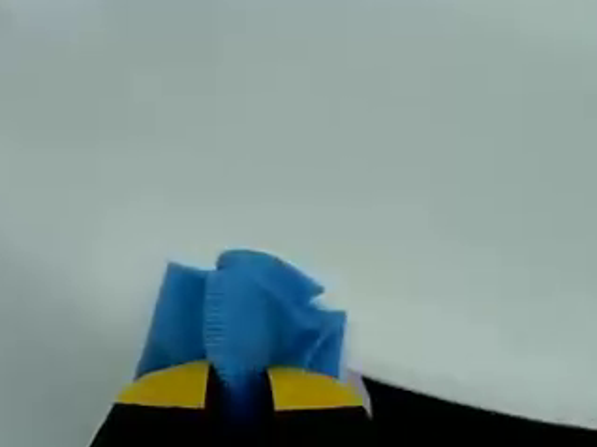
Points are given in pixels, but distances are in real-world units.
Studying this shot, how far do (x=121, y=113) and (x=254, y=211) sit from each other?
0.092 m

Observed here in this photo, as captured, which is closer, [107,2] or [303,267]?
[303,267]

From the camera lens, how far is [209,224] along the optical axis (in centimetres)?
15.8

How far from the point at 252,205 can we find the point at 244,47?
0.094 meters

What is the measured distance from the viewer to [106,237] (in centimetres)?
15.7

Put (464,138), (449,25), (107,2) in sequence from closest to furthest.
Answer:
(464,138), (449,25), (107,2)

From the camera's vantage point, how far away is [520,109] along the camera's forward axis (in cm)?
17.5

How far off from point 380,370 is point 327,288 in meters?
0.037

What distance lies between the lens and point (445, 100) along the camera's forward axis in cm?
17.8

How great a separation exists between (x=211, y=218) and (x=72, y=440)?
11.1 cm

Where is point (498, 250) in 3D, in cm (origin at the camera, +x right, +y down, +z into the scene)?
(8.3, 1.2, 14.9)

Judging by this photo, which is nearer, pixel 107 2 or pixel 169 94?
pixel 169 94

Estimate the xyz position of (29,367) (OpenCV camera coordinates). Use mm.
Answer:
(-112, 66, 135)

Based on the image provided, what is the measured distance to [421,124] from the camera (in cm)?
17.3

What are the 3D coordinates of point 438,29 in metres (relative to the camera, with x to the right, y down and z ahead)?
(0.085, -0.107, 0.198)

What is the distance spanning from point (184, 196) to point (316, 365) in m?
0.090

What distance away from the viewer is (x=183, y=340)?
119mm

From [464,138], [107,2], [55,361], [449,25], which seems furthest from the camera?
[107,2]

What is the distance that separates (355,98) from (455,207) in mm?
68

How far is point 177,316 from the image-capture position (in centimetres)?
12.3

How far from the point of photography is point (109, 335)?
0.463 ft

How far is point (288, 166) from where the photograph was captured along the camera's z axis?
16.8 centimetres

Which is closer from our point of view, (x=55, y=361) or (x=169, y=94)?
(x=55, y=361)
